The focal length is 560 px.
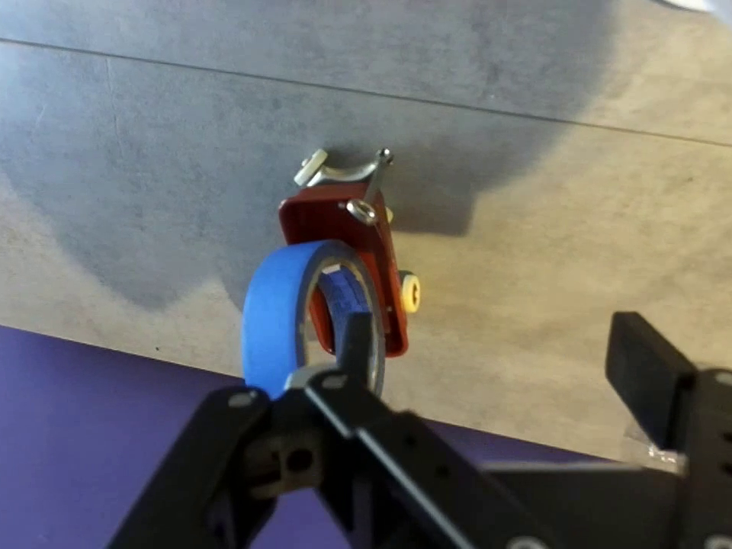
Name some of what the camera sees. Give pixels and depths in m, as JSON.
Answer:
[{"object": "purple wall", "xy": [50, 427], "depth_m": 0.420}, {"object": "red toy car", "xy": [377, 248], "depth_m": 0.256}]

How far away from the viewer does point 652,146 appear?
0.240 m

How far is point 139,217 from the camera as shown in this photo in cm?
34.1

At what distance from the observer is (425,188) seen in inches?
11.05

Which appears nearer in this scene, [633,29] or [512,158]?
[633,29]

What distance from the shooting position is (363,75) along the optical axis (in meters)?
0.254

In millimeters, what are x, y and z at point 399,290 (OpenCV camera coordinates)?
(16, 8, 274)

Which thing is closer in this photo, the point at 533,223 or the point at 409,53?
the point at 409,53

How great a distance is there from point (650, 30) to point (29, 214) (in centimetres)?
36.0

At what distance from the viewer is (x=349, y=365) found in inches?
5.12

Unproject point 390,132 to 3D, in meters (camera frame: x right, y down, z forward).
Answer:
(0.012, -0.068, 0.267)

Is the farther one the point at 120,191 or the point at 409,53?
the point at 120,191

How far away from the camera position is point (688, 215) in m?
0.254

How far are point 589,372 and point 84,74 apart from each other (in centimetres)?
32.0

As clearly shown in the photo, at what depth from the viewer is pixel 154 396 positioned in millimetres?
425

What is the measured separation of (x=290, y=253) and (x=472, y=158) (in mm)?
98

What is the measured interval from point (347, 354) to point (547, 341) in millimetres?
214

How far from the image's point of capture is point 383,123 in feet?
0.871
